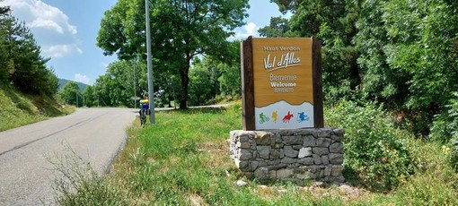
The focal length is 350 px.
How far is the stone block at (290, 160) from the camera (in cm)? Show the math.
Opposite edges: (281, 159), (296, 161)
True span ≈ 32.4 cm
Span in the image = √((296 - 281)² + (161 - 159)²) = 15 px
Distance = focal length · true span / span in the image = 350 · 32.4 / 15 = 756.0 cm
